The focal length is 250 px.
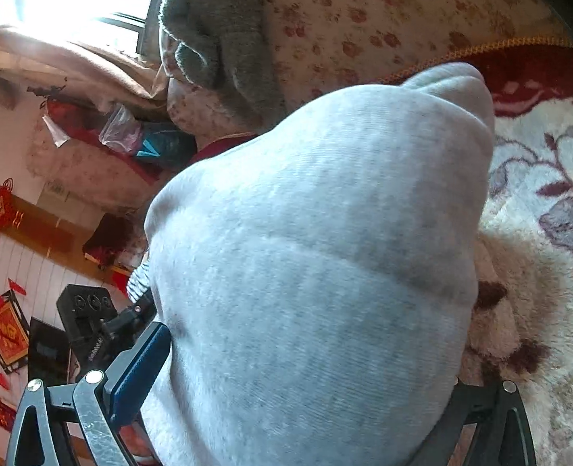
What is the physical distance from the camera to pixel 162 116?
3.022 ft

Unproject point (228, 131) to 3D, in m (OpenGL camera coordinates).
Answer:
(-0.158, 0.284, -0.636)

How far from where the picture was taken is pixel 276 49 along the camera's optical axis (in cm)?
37.4

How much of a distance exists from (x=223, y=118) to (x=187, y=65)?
0.186 metres

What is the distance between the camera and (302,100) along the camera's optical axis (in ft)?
1.353

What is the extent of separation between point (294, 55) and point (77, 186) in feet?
5.709

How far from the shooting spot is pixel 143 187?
139.6 centimetres

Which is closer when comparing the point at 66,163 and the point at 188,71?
the point at 188,71

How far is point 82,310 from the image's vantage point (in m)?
0.187

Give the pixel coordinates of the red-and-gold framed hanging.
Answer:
(7,333)

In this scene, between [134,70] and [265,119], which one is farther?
[134,70]

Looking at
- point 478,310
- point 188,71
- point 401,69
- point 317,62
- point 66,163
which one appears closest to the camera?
point 478,310

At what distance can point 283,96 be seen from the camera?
432mm

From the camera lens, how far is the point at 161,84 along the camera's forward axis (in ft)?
2.398

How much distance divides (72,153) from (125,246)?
2.351 ft

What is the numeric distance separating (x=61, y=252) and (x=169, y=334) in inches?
85.28

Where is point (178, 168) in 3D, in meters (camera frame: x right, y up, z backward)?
(-0.521, 0.324, -1.104)

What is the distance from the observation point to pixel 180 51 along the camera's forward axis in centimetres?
43.8
